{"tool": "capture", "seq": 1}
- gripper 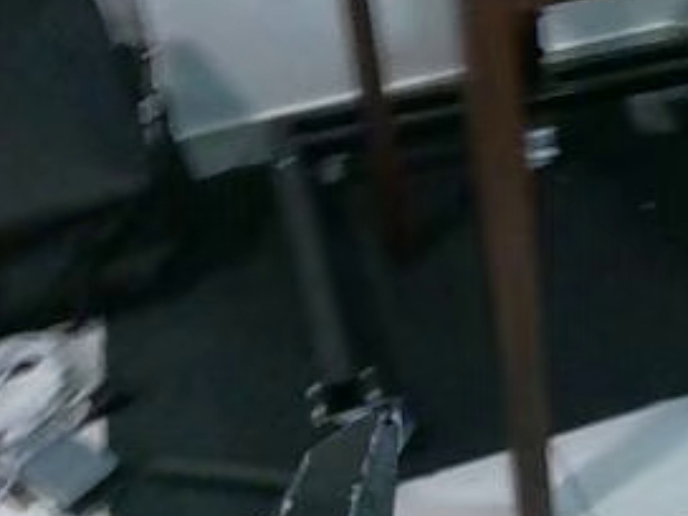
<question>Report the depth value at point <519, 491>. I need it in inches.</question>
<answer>39.5 inches or so.</answer>
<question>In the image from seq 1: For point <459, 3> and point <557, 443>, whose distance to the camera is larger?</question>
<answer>Point <557, 443>, by depth.</answer>
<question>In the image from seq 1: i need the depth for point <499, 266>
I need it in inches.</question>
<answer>Roughly 33.7 inches.</answer>
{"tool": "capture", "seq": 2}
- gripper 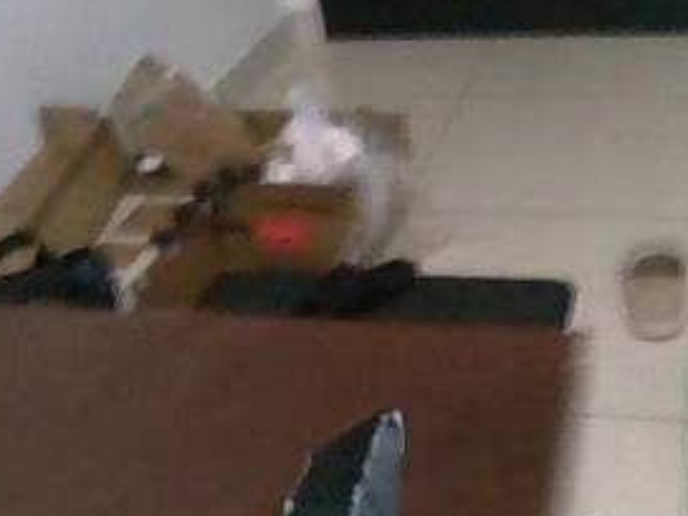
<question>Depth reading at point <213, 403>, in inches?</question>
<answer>Around 15.0 inches.</answer>
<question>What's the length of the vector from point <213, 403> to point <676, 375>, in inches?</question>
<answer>Roughly 39.5 inches.</answer>
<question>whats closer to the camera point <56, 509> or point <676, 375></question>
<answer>Point <56, 509> is in front.</answer>
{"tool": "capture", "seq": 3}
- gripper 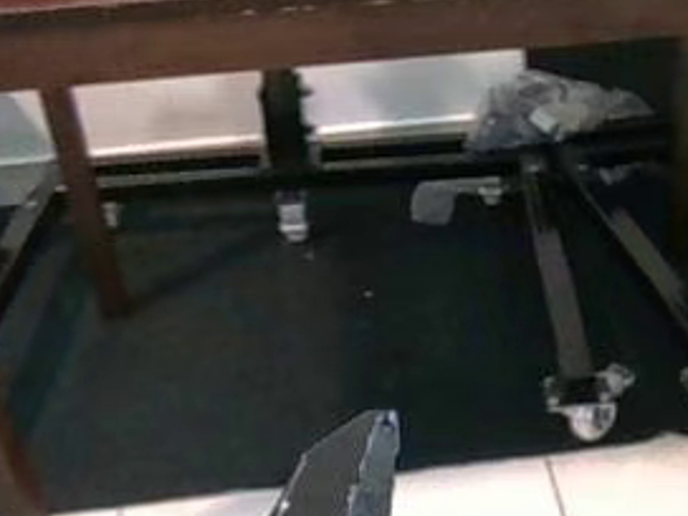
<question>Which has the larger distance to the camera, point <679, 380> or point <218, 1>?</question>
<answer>Point <679, 380> sits farther back.</answer>
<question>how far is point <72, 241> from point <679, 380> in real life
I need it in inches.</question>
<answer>I'd say 39.5 inches.</answer>
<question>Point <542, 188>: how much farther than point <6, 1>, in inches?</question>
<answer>26.8 inches, approximately.</answer>
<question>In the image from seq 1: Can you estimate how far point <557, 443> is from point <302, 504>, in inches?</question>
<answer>Approximately 43.0 inches.</answer>
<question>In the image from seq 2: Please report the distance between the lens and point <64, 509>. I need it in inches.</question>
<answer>13.7 inches or so.</answer>
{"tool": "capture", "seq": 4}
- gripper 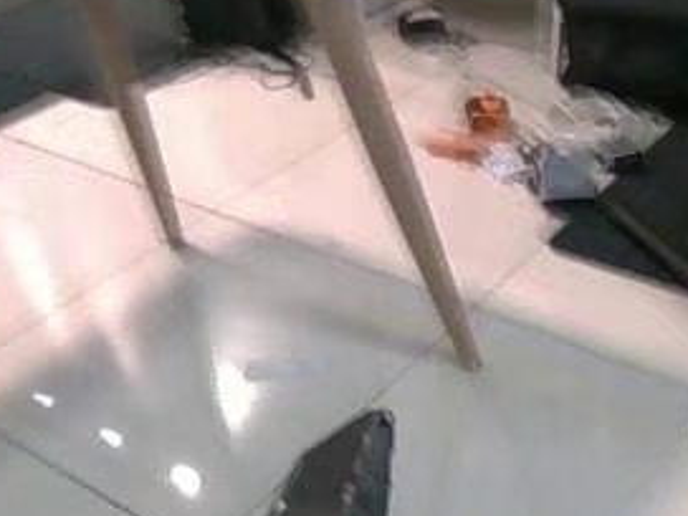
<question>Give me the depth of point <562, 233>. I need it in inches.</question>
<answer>Estimated at 58.9 inches.</answer>
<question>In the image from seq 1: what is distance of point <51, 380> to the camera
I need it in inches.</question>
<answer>I'd estimate 53.5 inches.</answer>
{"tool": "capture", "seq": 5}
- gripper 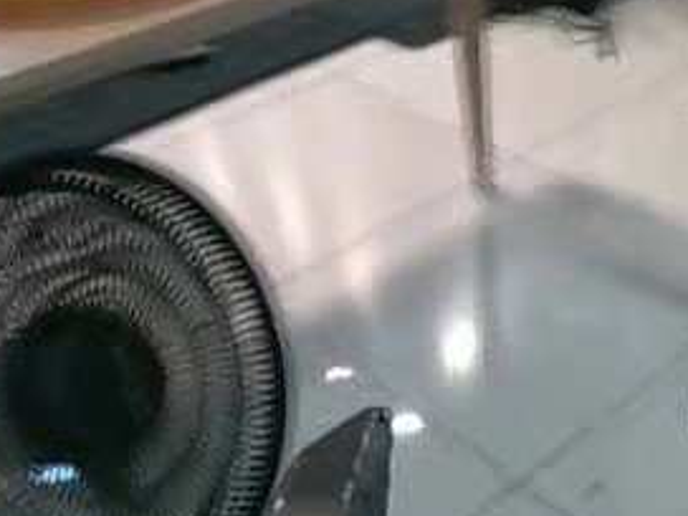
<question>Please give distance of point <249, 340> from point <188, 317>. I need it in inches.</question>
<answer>I get 1.8 inches.</answer>
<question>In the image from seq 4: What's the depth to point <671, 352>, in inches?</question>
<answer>Estimated at 49.4 inches.</answer>
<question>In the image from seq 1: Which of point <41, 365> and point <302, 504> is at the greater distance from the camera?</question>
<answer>Point <41, 365>, I'd say.</answer>
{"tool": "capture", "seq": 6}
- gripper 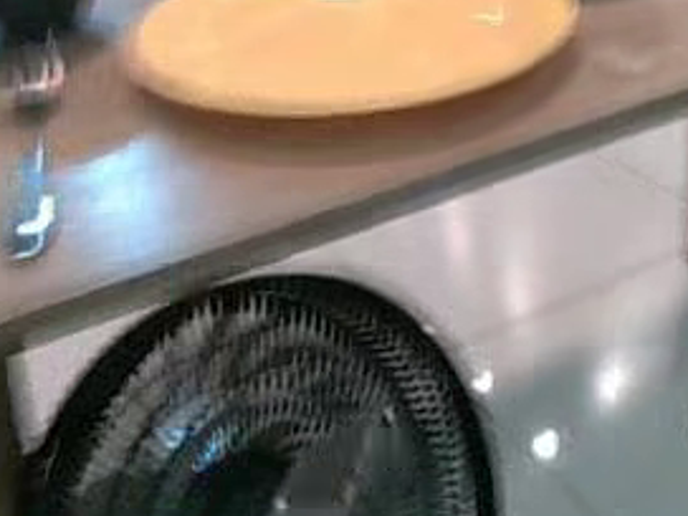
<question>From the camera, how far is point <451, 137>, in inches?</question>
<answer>The camera is 15.9 inches from point <451, 137>.</answer>
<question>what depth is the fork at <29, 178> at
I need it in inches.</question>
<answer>The camera is 16.0 inches from the fork at <29, 178>.</answer>
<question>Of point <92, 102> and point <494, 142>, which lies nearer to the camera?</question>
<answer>point <494, 142></answer>
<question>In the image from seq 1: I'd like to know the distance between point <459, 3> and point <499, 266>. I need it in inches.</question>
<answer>About 8.7 inches, straight-line.</answer>
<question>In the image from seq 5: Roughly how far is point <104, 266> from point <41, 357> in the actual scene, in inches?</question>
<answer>Estimated: 2.6 inches.</answer>
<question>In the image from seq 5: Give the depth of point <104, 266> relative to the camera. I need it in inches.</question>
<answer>Close to 25.8 inches.</answer>
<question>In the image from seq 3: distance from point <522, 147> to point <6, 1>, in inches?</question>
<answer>Roughly 38.2 inches in a straight line.</answer>
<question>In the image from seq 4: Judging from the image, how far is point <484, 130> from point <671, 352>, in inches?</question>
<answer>~25.2 inches</answer>
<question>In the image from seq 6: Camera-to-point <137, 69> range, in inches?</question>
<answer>It's about 18.0 inches away.</answer>
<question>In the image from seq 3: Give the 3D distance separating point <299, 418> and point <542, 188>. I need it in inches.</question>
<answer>~20.4 inches</answer>
